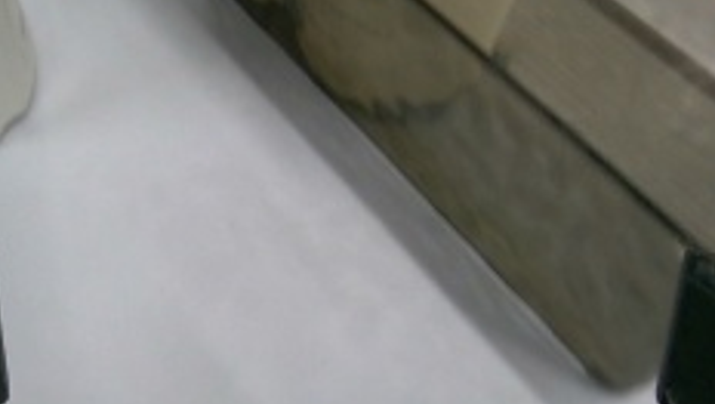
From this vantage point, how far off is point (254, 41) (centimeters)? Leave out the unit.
28.9
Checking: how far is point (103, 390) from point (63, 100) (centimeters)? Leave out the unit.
12.2
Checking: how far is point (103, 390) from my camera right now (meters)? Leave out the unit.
0.204
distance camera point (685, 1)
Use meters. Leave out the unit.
0.307
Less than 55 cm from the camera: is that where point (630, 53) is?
yep
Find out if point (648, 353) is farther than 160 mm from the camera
yep
